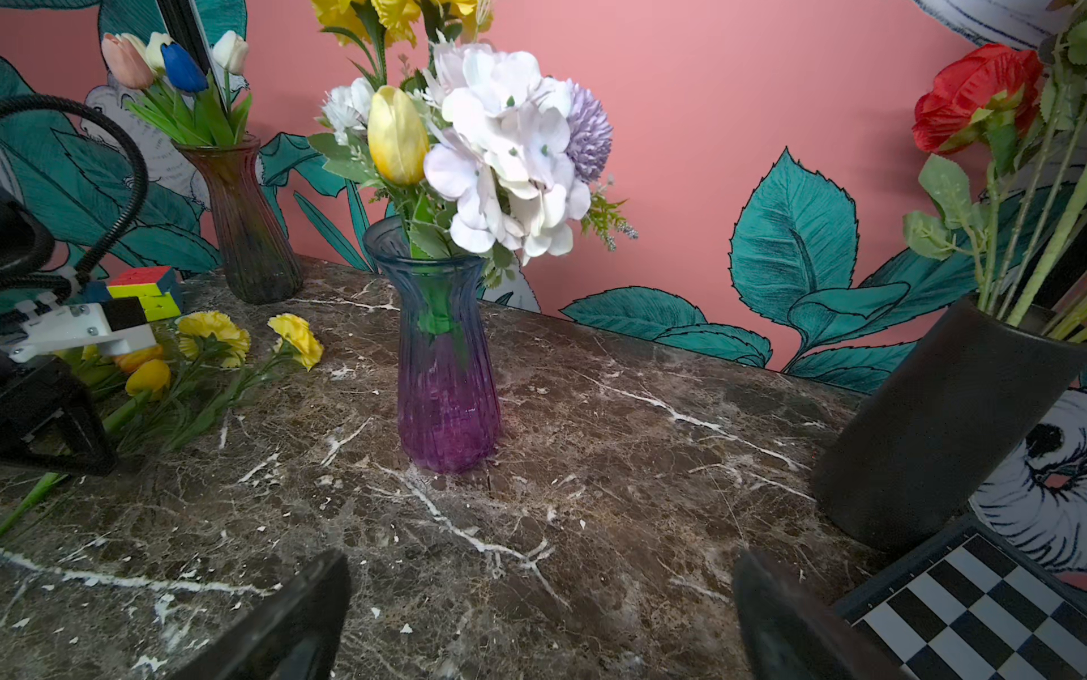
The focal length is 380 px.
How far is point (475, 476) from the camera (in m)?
0.391
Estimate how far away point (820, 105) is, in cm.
43.7
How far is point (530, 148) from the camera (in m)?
0.181
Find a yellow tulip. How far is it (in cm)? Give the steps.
Location: (398, 136)
Endpoints: (369, 145), (424, 127)
Span in the image = sqrt((424 - 369)^2 + (145 - 127)^2) = 58 px
True span ≈ 3.1 cm
Depth = focal length * true span / span in the image = 380 * 3.1 / 58 = 20.3 cm
